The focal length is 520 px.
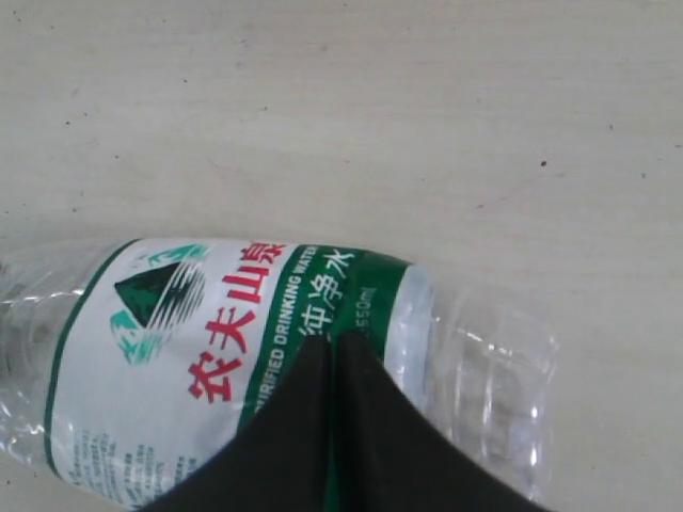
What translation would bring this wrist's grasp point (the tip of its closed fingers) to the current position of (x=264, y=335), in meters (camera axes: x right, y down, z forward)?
(-0.017, -0.008, 0.005)

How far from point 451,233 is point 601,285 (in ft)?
0.139

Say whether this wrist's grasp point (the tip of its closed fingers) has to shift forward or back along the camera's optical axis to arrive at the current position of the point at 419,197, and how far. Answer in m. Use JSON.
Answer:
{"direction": "forward", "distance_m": 0.044}

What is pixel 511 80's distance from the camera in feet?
0.533

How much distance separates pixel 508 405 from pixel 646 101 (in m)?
0.093

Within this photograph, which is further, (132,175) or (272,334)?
(132,175)

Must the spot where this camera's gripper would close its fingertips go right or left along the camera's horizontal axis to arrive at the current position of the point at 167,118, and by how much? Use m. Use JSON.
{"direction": "left", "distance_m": 0.066}

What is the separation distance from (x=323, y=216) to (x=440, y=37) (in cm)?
7.0

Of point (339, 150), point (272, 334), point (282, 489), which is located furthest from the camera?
point (339, 150)

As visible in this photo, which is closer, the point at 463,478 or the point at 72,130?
the point at 463,478

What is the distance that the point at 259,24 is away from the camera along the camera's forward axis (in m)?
0.198

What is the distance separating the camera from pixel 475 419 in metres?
0.143

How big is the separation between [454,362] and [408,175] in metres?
0.059

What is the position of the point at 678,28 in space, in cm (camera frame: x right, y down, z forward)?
(9.6, -5.8, 15.0)

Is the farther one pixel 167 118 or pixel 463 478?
pixel 167 118

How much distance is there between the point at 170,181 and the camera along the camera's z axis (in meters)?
0.196

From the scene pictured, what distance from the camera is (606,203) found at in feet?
0.481

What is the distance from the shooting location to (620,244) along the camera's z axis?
0.469ft

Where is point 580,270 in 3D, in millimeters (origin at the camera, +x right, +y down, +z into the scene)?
(66, 10, 145)

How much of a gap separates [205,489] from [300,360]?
0.134 ft

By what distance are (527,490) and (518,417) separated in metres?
0.018

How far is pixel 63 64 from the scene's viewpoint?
22.7cm

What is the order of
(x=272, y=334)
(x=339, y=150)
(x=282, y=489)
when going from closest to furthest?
(x=282, y=489) < (x=272, y=334) < (x=339, y=150)

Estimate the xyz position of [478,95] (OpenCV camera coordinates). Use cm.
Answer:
(4.3, -4.3, 16.5)

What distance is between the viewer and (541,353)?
0.471 ft

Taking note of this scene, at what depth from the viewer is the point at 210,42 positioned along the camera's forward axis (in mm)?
204

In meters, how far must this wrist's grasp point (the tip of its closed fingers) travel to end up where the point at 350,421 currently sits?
0.033
